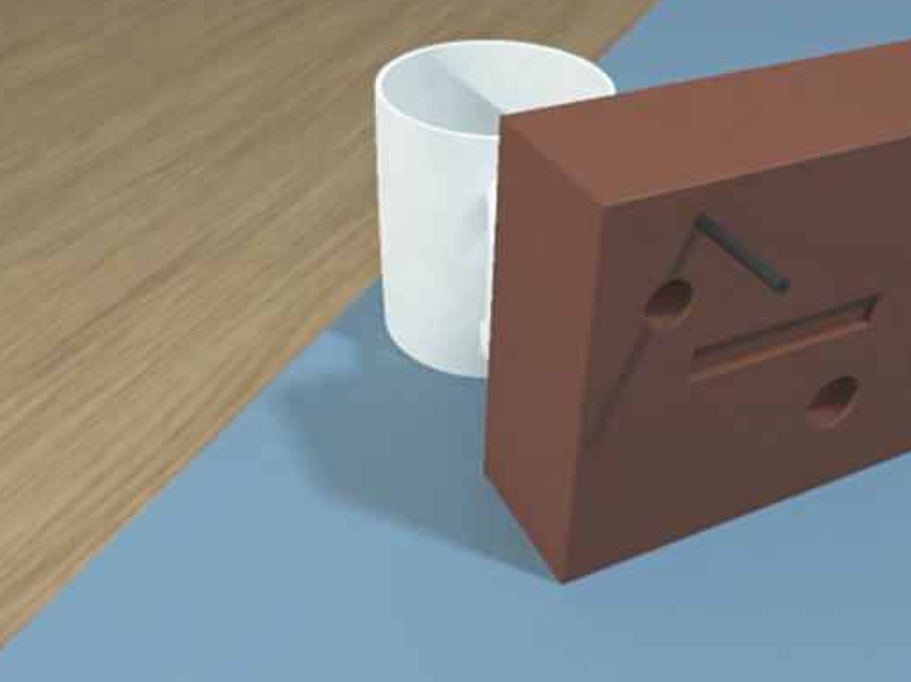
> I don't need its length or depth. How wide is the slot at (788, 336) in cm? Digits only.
1.3
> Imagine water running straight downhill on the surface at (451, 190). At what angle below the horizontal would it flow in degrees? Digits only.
90
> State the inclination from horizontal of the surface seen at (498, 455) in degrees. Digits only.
90
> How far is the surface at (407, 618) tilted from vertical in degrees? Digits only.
90
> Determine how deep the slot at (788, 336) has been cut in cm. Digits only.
0.4
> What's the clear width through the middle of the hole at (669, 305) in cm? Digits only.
1.7
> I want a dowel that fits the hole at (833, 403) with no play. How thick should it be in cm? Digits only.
2.2
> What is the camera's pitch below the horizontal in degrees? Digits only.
37
